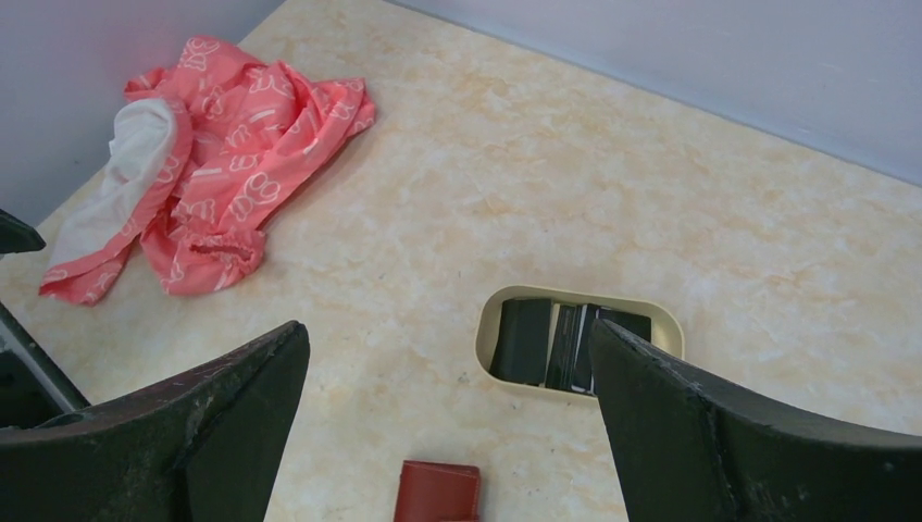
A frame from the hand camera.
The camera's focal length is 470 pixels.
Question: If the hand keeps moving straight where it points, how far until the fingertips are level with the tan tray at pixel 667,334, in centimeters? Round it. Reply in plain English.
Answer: Depth-wise, along the approach, the tan tray at pixel 667,334 lies in front of the fingers by 16 cm.

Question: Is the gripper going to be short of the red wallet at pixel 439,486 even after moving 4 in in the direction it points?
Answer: No.

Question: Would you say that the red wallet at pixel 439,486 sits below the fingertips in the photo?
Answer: Yes.

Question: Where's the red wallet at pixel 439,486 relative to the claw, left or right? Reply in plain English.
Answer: Horizontally, the red wallet at pixel 439,486 is offset from the gripper to the left.

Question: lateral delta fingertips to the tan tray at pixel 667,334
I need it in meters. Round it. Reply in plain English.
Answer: The left/right displacement of the tan tray at pixel 667,334 relative to the tool tip is 0.21 m to the right.

